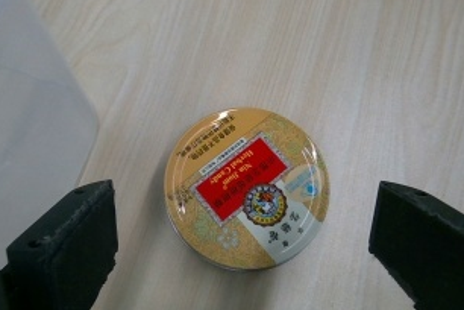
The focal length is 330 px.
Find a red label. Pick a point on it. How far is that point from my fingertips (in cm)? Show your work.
Where the fingertips would meet: at (243, 199), depth ≈ 11.4 cm
Red label: at (246, 187), depth ≈ 13.9 cm
Ahead = object depth − fingertip depth = 13.9 − 11.4 = 2.5 cm
Right of the fingertips ≈ 0.3 cm
Down from the fingertips ≈ -0.3 cm
Straight-line distance = √(ahead² + right² + down²) = √(2.5² + 0.3² + (-0.3)²) = 2.5 cm
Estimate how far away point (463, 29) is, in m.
0.191
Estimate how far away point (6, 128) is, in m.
0.167
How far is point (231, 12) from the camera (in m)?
0.190
